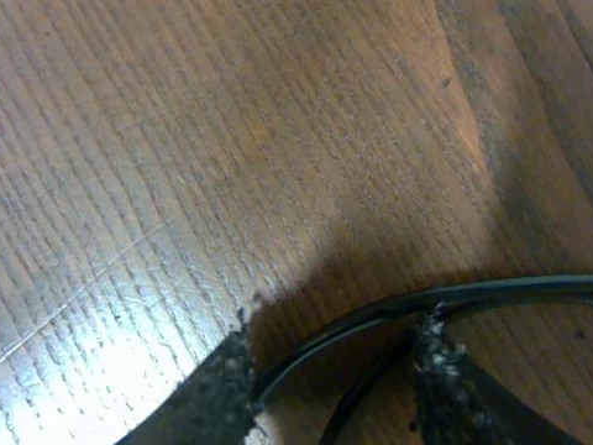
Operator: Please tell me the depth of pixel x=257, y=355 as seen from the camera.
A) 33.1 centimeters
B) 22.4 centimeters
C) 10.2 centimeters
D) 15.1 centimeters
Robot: C
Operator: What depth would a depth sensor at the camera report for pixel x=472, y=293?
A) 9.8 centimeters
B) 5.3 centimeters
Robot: A
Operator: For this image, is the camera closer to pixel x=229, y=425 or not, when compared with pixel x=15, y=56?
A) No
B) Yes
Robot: B
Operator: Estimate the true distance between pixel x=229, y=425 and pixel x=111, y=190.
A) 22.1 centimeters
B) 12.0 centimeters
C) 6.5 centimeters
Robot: C
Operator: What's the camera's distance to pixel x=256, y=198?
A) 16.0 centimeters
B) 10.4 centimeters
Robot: B
